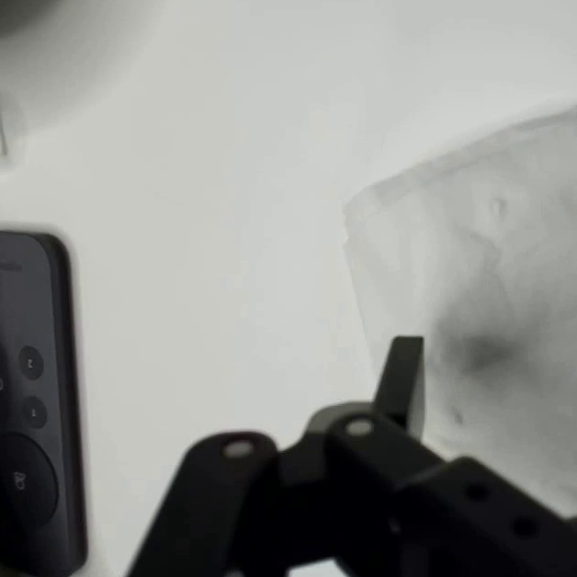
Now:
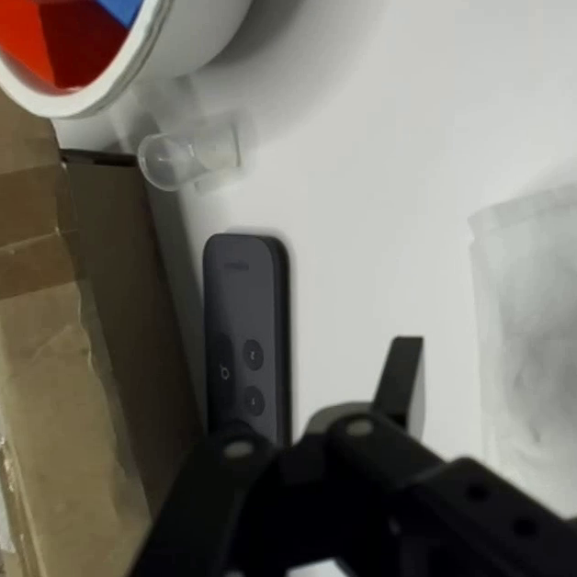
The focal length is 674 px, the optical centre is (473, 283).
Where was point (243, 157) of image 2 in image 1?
[10, 145]
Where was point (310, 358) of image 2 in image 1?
[98, 364]
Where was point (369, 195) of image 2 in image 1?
[157, 190]
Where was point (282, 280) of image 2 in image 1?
[62, 281]
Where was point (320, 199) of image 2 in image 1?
[102, 194]
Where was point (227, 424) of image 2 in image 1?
[3, 438]
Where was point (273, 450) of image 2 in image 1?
on the gripper
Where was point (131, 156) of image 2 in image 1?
out of view
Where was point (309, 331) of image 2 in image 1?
[96, 335]
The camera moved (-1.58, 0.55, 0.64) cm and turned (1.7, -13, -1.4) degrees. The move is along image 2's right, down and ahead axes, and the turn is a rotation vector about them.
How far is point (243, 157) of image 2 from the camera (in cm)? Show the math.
In image 1: (10, 145)
Lens distortion: small
Corrected for the turn = (10, 145) rotated by (-1.7, 13, 1.4) degrees = (212, 172)
Disparity in x = 212 − 243 = -31 px
Pixels from centre = 212 − 473 = -261 px
Depth = (focal length × move right − pixels from centre × move ahead) / disparity = (674 × (-1.58) − (-261) × 0.64) / (-31) = (-1064.92 − (-167.04)) / (-31) = -897.88 / (-31) = 29.0 cm
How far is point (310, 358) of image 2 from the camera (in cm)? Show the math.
In image 1: (98, 364)
Lens distortion: small
Corrected for the turn = (98, 364) rotated by (-1.7, 13, 1.4) degrees = (276, 369)
Disparity in x = 276 − 310 = -34 px
Pixels from centre = 276 − 473 = -197 px
Depth = (focal length × move right − pixels from centre × move ahead) / disparity = (674 × (-1.58) − (-197) × 0.64) / (-34) = (-1064.92 − (-126.08)) / (-34) = -938.84 / (-34) = 27.6 cm
